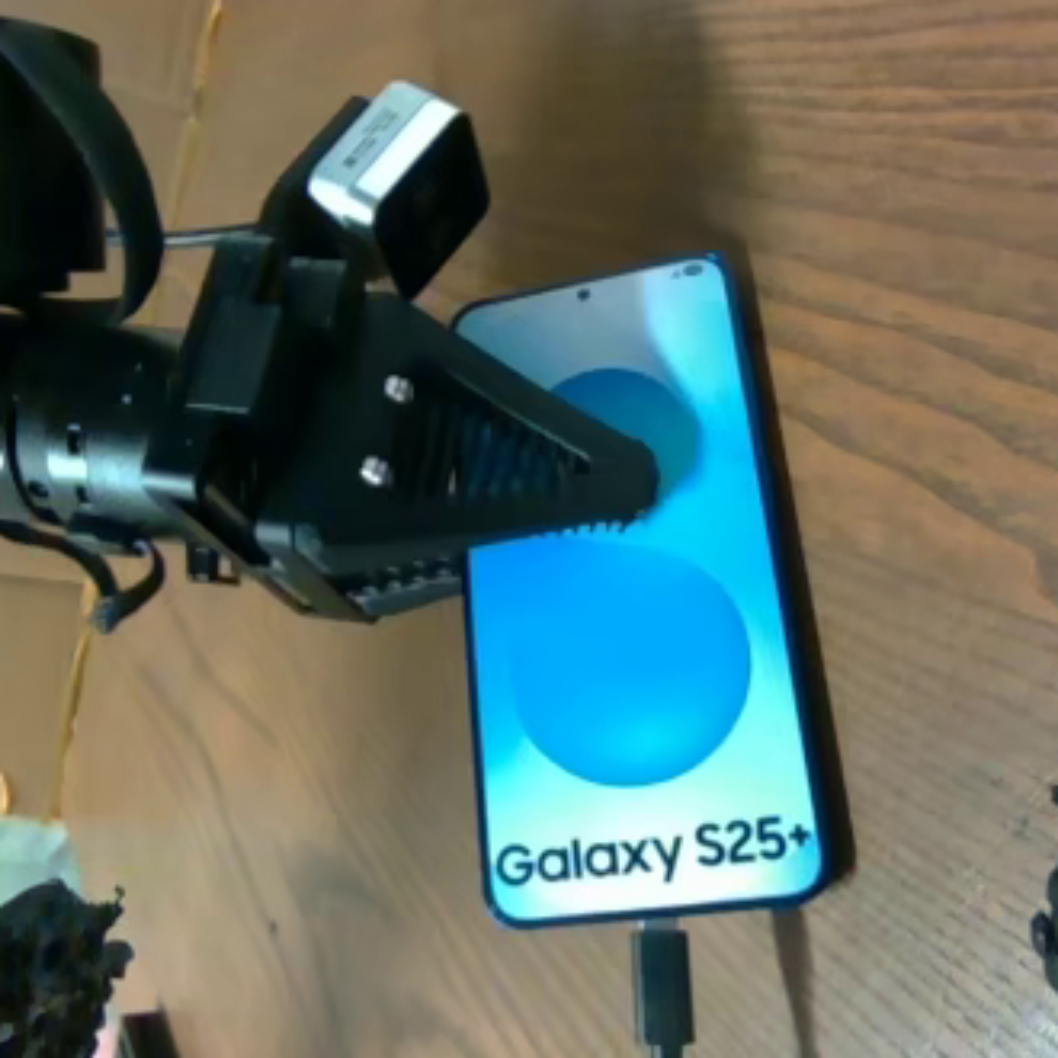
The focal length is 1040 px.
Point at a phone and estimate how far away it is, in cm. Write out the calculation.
Pixel: (639, 697)
Edge pixels: (593, 281), (662, 915)
Size in pixels = √((662 − 593)² + (915 − 281)²) = 638 px
Actual size ≈ 15.1 cm
Depth = focal length × actual size ÷ size in pixels = 1040 × 15.1 ÷ 638 = 24.6 cm
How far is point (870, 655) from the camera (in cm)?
21.7
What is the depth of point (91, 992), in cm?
9.3
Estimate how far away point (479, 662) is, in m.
0.243
